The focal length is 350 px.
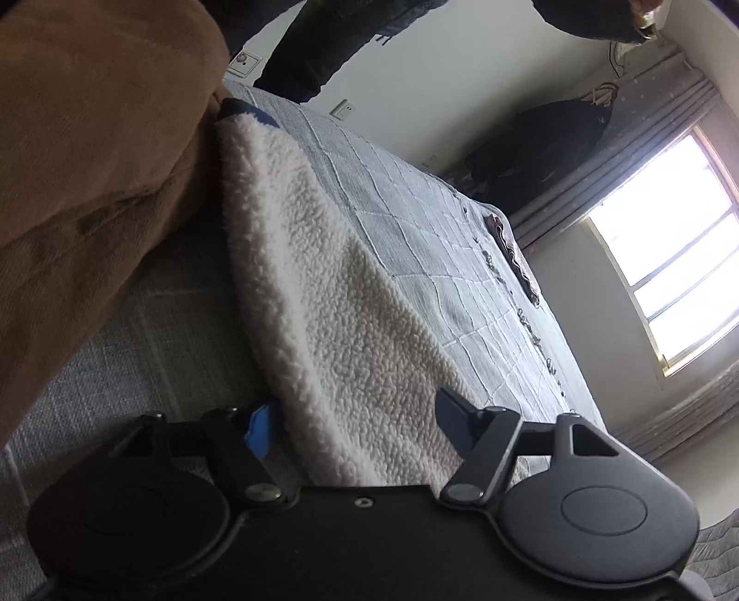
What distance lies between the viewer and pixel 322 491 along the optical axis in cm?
6.2

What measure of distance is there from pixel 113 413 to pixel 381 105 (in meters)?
1.562

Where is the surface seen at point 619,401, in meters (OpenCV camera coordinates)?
(1.837, 0.635, 1.896)

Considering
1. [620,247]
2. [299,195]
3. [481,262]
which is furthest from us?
[620,247]

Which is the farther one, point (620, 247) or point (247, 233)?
point (620, 247)

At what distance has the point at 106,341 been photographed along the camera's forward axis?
10.2cm

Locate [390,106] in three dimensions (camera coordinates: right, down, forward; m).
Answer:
(0.119, -0.932, 1.347)

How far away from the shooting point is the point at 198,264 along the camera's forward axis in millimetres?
153

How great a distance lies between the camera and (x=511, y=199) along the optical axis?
6.511 feet

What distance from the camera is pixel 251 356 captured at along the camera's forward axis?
152 millimetres

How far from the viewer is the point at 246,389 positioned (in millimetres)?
142

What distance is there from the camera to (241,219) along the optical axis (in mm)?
137

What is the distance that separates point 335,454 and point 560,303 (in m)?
2.418

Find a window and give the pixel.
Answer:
[670, 278]

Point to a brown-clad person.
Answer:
(93,162)

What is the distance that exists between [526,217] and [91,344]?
2.345 m

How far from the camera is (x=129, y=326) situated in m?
0.112

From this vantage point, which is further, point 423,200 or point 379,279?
point 423,200

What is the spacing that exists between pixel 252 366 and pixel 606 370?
2.558 meters
